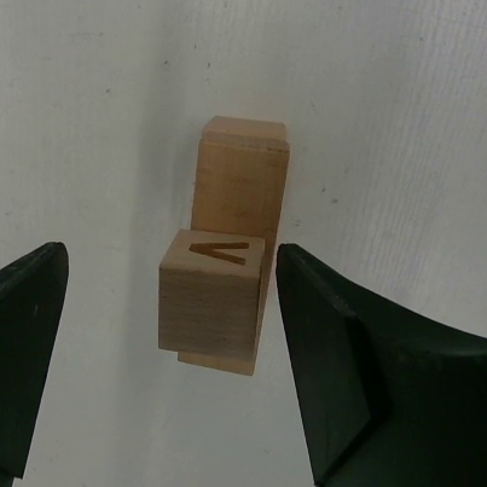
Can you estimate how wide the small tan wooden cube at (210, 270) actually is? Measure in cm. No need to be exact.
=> Approximately 3 cm.
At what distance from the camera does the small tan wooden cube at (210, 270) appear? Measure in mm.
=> Approximately 136 mm.
